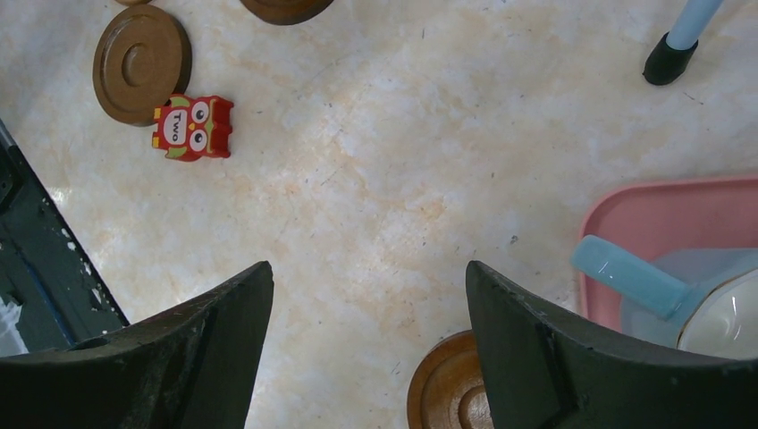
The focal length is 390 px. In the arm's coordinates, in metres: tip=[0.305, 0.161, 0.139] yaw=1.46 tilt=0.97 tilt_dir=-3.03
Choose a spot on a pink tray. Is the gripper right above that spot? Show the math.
Pink tray: pixel (666, 202)
Spot straight below the gripper: (427, 258)
Gap right in the picture ≈ 0.142 m
Gap up in the picture ≈ 0.034 m
Picture right, in the arm's axes = (cos(yaw), sin(yaw)) = (cos(1.46), sin(1.46)) = (0.111, 0.994)
Picture up, in the arm's axes = (-sin(yaw), cos(yaw)) = (-0.994, 0.111)
Move = gap right · picture right + gap up · picture up = 0.142 · (0.111, 0.994) + 0.034 · (-0.994, 0.111) = (-0.018, 0.145) m
Goal = tip + move = (0.305, 0.161) + (-0.018, 0.145) = (0.287, 0.306) m
Length of the move = √((-0.018)² + 0.145²) = 0.146 m
Lined up (within 0.02 m)? 0.146 ≥ 0.02, so no
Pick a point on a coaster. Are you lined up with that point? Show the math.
Coaster: pixel (442, 388)
Spot straight below the gripper: (427, 258)
Gap right in the picture ≈ 0.011 m
Gap up in the picture ≈ -0.085 m
Picture right, in the arm's axes = (cos(yaw), sin(yaw)) = (cos(1.46), sin(1.46)) = (0.111, 0.994)
Picture up, in the arm's axes = (-sin(yaw), cos(yaw)) = (-0.994, 0.111)
Move = gap right · picture right + gap up · picture up = 0.011 · (0.111, 0.994) + (-0.085) · (-0.994, 0.111) = (0.086, 0.001) m
Goal = tip + move = (0.305, 0.161) + (0.086, 0.001) = (0.391, 0.162) m
Length of the move = √(0.086² + 0.001²) = 0.086 m
Lined up (within 0.02 m)? 0.086 ≥ 0.02, so no
